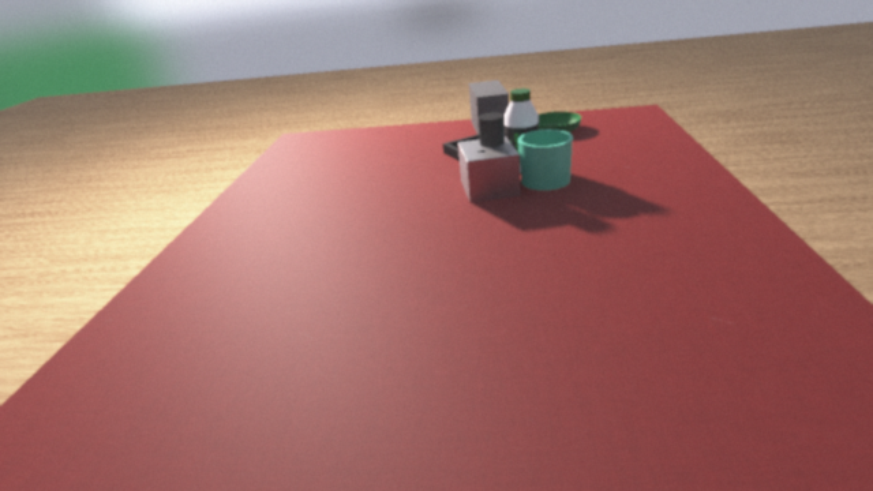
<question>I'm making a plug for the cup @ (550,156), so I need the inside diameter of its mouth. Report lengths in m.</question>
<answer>0.067 metres</answer>
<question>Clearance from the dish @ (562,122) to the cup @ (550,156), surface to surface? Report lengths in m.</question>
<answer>0.160 metres</answer>
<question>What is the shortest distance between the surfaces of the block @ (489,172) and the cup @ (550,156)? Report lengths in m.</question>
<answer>0.010 metres</answer>
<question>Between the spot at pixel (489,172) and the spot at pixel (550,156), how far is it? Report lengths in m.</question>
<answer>0.087 metres</answer>
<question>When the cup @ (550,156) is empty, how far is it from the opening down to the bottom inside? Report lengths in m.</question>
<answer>0.058 metres</answer>
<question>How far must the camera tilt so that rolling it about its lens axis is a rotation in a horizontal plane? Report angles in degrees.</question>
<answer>62°</answer>
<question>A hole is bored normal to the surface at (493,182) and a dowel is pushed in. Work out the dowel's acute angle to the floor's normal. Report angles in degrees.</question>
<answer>90°</answer>
